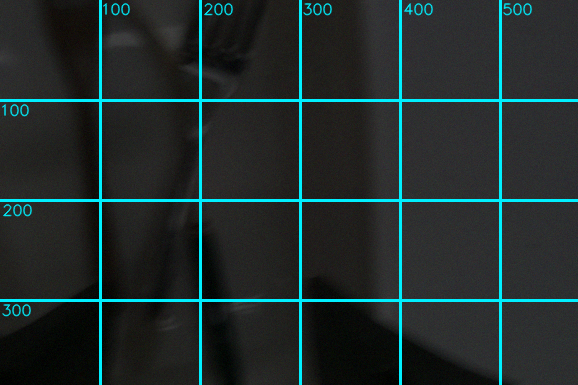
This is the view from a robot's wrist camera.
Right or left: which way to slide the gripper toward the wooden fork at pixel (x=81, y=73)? Confirmed: left.
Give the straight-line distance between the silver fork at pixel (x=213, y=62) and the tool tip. I'd put it at 10.7 centimetres.
